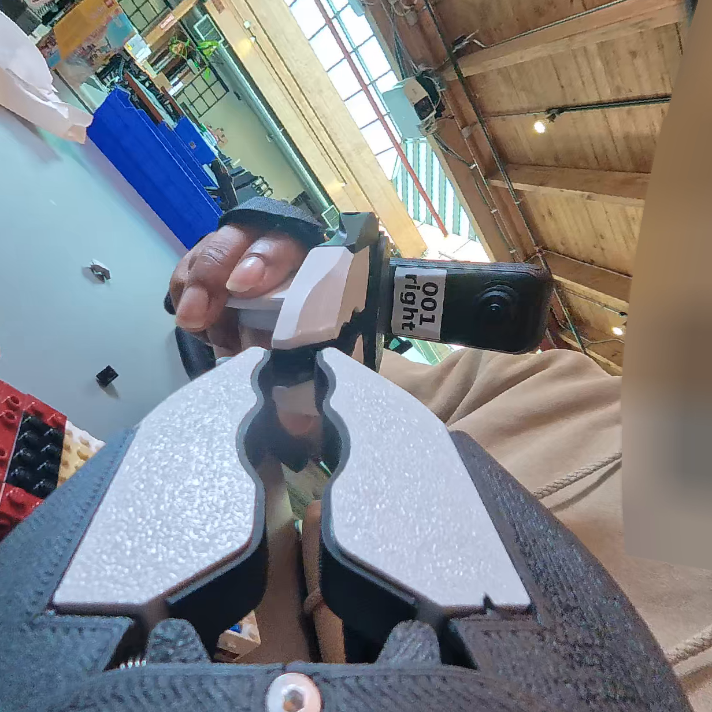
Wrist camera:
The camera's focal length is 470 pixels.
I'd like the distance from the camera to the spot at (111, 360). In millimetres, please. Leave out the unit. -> 268
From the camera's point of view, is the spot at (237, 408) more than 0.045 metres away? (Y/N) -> Y
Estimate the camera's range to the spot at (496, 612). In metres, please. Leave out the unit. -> 0.064
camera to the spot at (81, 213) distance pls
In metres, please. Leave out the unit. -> 0.393
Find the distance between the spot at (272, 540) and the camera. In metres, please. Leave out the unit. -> 0.306
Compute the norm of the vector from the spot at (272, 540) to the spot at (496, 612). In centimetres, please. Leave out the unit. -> 27.0
